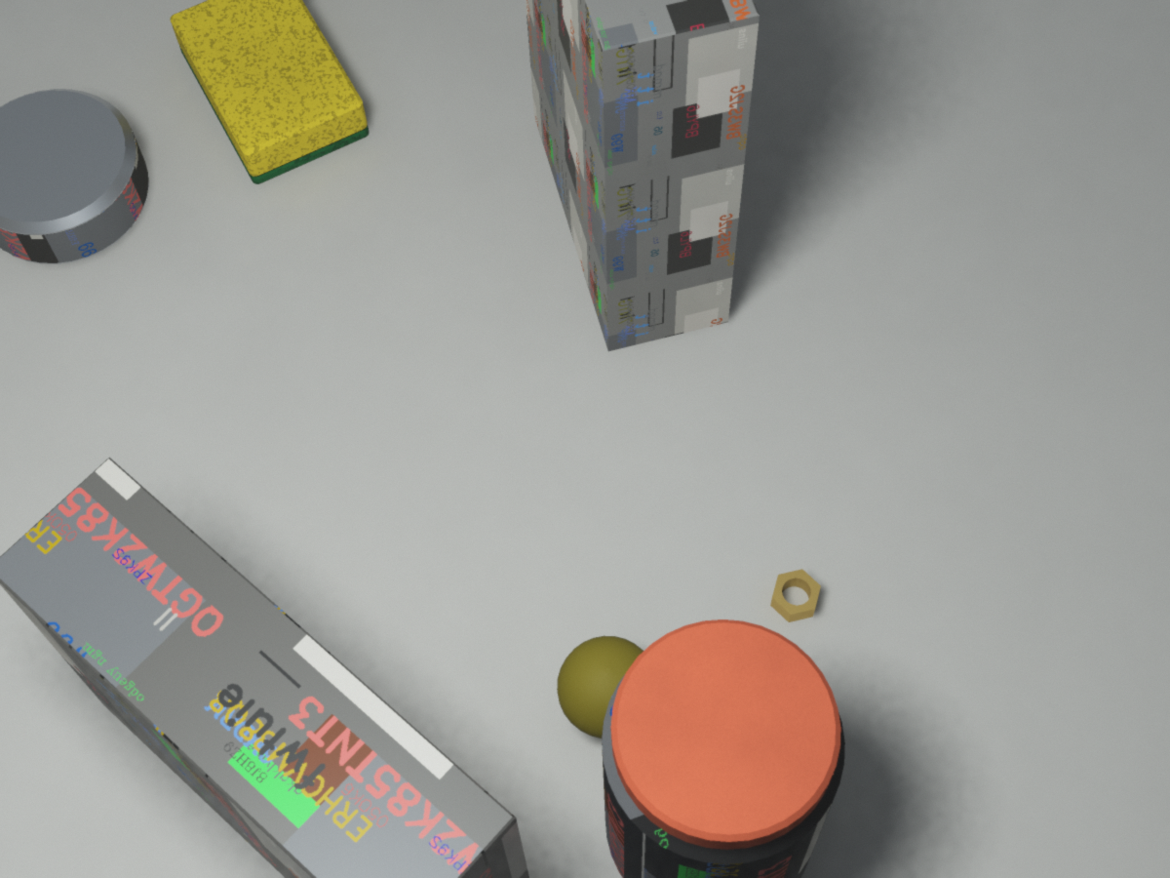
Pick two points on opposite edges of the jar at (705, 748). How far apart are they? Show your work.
Actual size ≈ 8.6 cm
Opposite edges: (602, 748), (844, 748)
Size in the image = 844 - 602 = 242 px
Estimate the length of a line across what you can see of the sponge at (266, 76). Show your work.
Actual size ≈ 6.7 cm
Opposite edges: (211, 107), (328, 43)
Size in the image = √((328 - 211)² + (107 - 43)²) = 133 px
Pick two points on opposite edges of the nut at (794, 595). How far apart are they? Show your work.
Actual size ≈ 2.4 cm
Opposite edges: (788, 622), (802, 569)
Size in the image = √((802 - 788)² + (622 - 569)²) = 55 px
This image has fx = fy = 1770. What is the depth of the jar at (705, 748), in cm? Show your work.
Distance from the camera = focal length · actual size / size in the image = 1770 · 8.6 / 242 = 62.9 cm
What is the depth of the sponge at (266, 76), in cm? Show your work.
Distance from the camera = focal length · actual size / size in the image = 1770 · 6.7 / 133 = 89.2 cm
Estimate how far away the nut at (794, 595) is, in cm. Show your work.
Distance from the camera = focal length · actual size / size in the image = 1770 · 2.4 / 55 = 77.2 cm
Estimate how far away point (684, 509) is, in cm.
80.1
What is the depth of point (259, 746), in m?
0.59
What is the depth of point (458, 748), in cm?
75.3
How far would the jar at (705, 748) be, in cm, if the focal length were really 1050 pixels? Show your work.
Distance from the camera = focal length · actual size / size in the image = 1050 · 8.6 / 242 = 37.3 cm
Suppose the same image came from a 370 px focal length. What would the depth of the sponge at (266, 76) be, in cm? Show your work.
Distance from the camera = focal length · actual size / size in the image = 370 · 6.7 / 133 = 18.6 cm
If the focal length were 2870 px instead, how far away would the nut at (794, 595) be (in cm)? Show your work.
Distance from the camera = focal length · actual size / size in the image = 2870 · 2.4 / 55 = 125.2 cm
